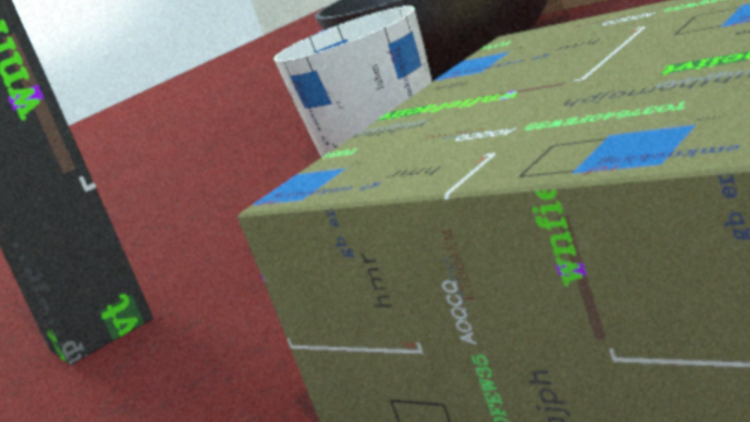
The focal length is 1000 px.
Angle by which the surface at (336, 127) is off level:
84 deg
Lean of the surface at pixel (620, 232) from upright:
0 deg
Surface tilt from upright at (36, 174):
0 deg
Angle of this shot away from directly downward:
73 deg
